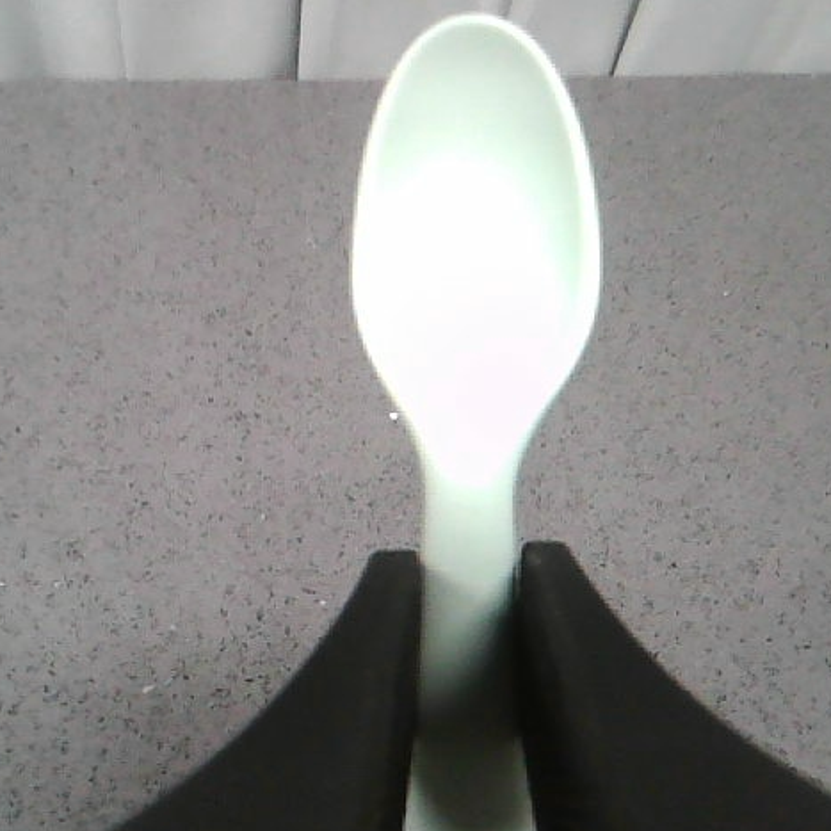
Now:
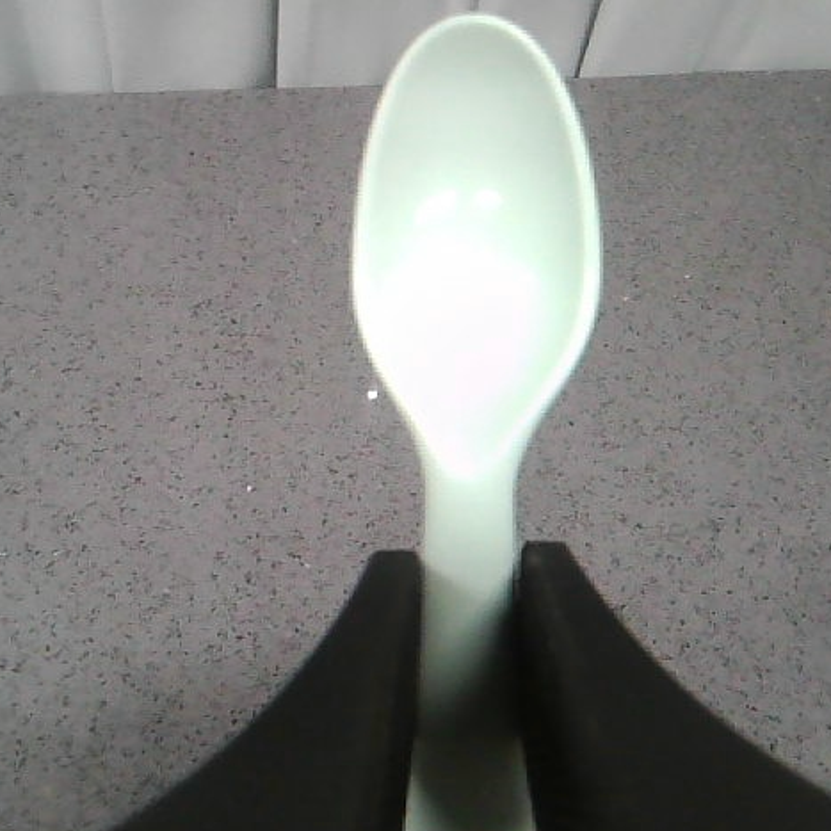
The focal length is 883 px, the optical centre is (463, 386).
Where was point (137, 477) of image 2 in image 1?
[144, 502]
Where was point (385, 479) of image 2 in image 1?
[406, 509]
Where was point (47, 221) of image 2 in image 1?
[53, 219]
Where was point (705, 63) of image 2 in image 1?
[747, 63]
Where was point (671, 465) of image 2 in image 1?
[707, 499]
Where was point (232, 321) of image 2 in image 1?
[247, 332]
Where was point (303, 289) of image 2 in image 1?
[322, 298]
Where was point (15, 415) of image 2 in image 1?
[15, 431]
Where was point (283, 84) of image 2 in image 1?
[305, 75]
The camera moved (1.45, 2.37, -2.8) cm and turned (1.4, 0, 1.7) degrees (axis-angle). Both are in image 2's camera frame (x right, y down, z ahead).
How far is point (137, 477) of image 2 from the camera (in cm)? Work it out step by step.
Match in image 1: (144, 502)
Lens distortion: small
Without the rotation = (144, 502) rotated by (-1.4, 0, -1.7) degrees = (147, 533)
Shift in y = 533 − 477 = 56 px
Pixels from centre = 533 − 386 = 147 px
Depth = (focal length × move down − pixels from centre × move ahead) / shift = (883 × 2.37 − 147 × (-2.8)) / 56 = (2092.71 − (-411.6)) / 56 = 2504.31 / 56 = 44.7 cm
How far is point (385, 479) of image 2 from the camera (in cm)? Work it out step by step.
Match in image 1: (406, 509)
Lens distortion: small
Without the rotation = (406, 509) rotated by (-1.4, 0, -1.7) degrees = (410, 533)
Shift in y = 533 − 479 = 54 px
Pixels from centre = 533 − 386 = 147 px
Depth = (focal length × move down − pixels from centre × move ahead) / shift = (883 × 2.37 − 147 × (-2.8)) / 54 = (2092.71 − (-411.6)) / 54 = 2504.31 / 54 = 46.4 cm
